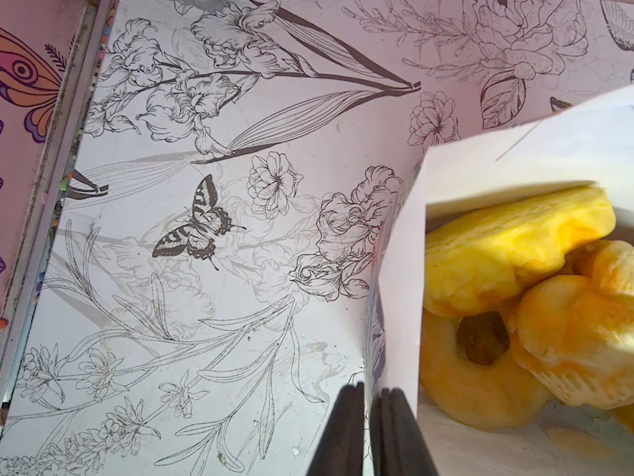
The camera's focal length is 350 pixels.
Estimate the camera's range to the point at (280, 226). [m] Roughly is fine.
about 0.37m
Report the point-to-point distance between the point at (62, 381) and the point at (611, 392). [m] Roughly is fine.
about 0.44m
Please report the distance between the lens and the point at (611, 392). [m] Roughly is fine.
about 0.14m
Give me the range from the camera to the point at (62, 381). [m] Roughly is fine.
about 0.39m
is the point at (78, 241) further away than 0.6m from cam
no
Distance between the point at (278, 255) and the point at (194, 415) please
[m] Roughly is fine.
about 0.16m
